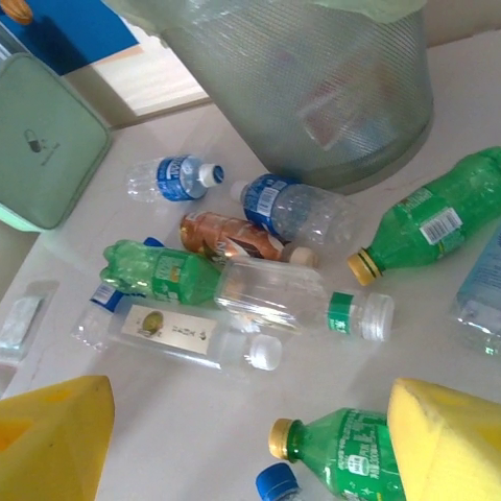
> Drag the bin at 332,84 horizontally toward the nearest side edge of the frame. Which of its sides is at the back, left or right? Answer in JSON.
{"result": "left"}
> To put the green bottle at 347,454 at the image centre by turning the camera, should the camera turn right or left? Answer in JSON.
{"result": "right"}
